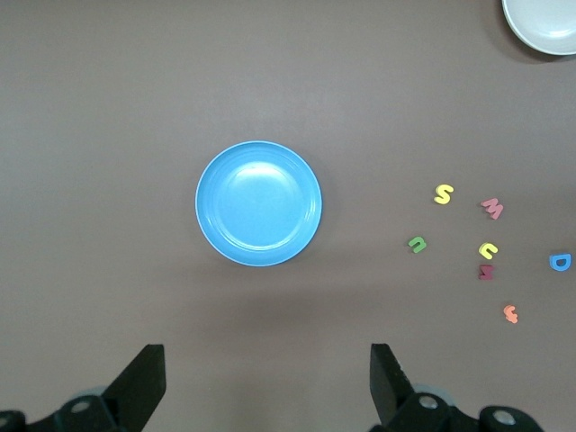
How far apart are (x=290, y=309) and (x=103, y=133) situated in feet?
1.370

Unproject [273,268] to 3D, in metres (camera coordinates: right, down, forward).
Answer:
(-0.030, 0.081, 0.585)

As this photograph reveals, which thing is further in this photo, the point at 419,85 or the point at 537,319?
the point at 537,319

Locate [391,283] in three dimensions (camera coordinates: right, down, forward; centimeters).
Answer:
(17.1, 10.7, 58.9)

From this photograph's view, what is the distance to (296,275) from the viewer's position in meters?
0.587

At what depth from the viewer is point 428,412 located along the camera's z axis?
99 millimetres

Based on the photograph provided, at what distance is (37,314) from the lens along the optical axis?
1.942ft

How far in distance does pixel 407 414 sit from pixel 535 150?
2.009 feet

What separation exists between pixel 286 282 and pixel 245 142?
238 millimetres

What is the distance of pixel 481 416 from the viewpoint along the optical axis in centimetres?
10.2

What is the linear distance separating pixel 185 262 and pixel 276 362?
0.768ft

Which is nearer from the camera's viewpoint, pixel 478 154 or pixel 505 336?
pixel 478 154

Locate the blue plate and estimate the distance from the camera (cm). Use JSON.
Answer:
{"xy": [259, 204], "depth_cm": 56.3}

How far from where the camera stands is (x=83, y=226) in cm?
57.3

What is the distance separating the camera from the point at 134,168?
0.561 m

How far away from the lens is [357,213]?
0.574 meters

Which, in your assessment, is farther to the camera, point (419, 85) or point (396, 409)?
point (419, 85)

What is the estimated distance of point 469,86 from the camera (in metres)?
0.548
